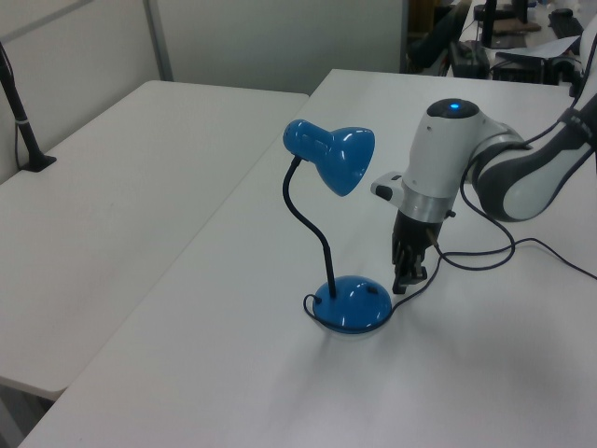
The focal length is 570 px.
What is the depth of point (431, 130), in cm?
80.3
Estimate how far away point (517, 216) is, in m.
0.774
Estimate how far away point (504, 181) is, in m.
0.758
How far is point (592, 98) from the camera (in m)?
0.724
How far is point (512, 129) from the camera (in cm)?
84.5
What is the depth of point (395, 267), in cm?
99.3
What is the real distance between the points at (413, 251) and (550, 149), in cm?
27.0
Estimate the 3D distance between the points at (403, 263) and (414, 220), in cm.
9.1
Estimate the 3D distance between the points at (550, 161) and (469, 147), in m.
0.114
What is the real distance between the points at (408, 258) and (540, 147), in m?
0.281
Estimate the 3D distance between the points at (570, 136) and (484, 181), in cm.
12.0
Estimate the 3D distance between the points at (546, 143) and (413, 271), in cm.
29.3
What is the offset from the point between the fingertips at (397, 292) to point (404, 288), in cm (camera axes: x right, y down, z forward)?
0.8, -0.9, -2.2
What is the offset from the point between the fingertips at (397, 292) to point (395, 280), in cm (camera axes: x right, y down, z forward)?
-0.8, -2.3, -1.7
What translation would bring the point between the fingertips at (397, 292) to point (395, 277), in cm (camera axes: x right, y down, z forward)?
-0.7, -2.9, -2.0
